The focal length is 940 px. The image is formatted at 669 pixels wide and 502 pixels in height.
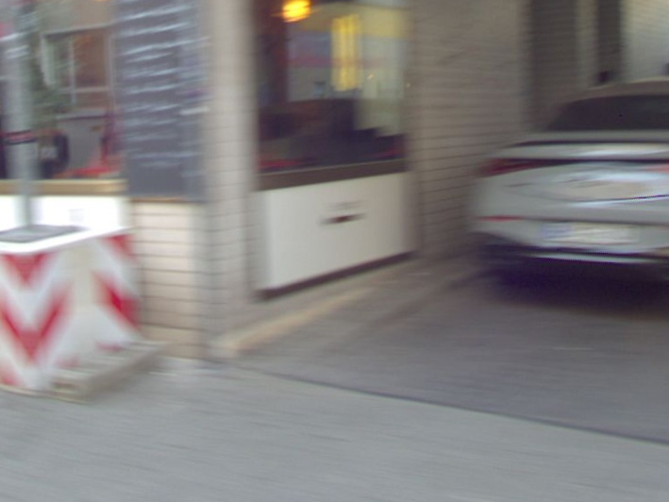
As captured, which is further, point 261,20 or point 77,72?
point 77,72

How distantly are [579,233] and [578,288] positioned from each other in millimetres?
342

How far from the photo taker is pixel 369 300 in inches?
254

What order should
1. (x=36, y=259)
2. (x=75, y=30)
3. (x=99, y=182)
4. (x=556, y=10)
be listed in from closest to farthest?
(x=36, y=259) < (x=99, y=182) < (x=75, y=30) < (x=556, y=10)

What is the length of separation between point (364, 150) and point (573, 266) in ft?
8.32

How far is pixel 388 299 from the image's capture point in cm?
646

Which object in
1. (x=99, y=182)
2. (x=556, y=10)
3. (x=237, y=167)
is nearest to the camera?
(x=237, y=167)

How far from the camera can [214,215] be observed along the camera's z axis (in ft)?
16.5

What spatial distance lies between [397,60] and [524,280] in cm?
178

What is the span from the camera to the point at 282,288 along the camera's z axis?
221 inches

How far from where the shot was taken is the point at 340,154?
696 cm

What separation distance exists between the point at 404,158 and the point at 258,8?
2.15 metres

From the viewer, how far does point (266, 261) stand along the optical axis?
551cm

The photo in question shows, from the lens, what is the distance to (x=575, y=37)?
34.8ft

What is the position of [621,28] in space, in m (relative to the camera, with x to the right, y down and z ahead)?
(3.48, -2.68, 12.09)

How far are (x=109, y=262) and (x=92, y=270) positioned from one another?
0.53ft

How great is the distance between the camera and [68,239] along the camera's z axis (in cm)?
498

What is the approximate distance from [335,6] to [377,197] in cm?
143

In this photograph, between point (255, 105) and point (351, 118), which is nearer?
point (255, 105)

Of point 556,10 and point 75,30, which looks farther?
point 556,10

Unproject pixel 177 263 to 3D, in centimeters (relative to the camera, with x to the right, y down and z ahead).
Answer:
(-89, 8, 532)

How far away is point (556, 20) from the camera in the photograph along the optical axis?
10.7 metres

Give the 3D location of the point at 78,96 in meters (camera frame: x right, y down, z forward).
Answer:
(-1.73, -1.01, 6.16)
